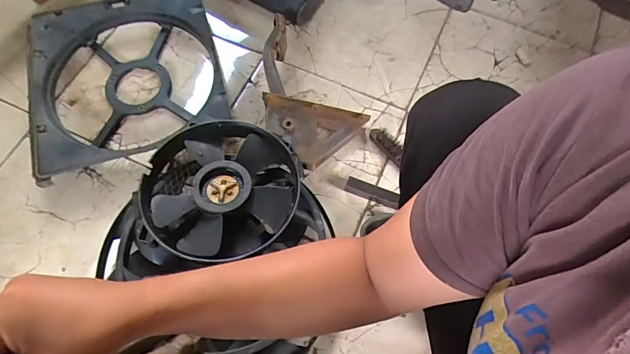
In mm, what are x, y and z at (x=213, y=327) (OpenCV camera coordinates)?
(-93, 138, 343)

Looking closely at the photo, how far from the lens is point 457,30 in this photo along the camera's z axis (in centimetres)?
90.7

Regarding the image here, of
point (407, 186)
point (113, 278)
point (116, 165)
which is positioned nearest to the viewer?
point (407, 186)

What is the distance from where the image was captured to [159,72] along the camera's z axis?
93.9 cm

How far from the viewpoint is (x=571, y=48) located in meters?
0.868

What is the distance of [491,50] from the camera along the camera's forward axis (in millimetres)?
896

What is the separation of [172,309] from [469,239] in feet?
0.822

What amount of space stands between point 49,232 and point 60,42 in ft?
1.449

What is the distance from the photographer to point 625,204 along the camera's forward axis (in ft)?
0.652

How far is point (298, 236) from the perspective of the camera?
0.799 meters

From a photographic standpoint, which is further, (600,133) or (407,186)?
(407,186)

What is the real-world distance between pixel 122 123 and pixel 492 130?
836 mm

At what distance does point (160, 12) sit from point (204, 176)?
491 millimetres

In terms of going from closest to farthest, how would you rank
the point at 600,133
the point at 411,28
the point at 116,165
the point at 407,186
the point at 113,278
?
the point at 600,133, the point at 407,186, the point at 113,278, the point at 116,165, the point at 411,28

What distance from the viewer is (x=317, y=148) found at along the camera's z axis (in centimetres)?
82.0

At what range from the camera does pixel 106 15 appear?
3.021 feet

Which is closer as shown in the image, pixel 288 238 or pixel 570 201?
pixel 570 201

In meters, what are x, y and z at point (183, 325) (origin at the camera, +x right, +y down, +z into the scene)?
(-0.114, 0.128, 0.325)

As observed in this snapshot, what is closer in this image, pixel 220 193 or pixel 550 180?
pixel 550 180

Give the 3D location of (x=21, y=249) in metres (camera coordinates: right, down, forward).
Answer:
(-0.600, 0.148, 0.768)

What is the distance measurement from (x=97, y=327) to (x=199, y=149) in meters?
0.512

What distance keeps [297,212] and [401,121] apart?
337 mm

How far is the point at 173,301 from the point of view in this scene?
316mm
